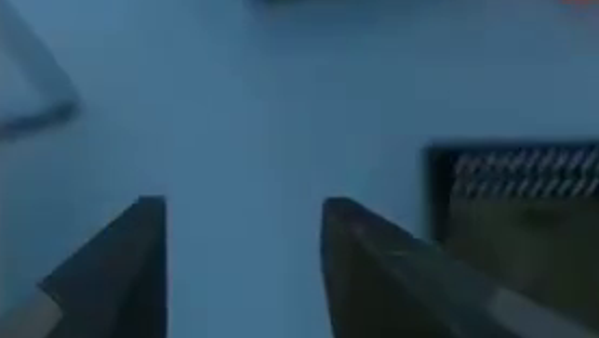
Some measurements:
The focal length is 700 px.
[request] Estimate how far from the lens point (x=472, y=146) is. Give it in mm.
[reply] 388 mm
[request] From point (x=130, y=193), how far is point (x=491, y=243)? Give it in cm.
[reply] 21.8 cm
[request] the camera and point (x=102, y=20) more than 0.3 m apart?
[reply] Yes
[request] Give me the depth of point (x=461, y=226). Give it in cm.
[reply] 42.3 cm
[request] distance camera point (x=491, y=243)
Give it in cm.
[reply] 41.8 cm
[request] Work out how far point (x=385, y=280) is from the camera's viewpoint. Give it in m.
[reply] 0.083 m
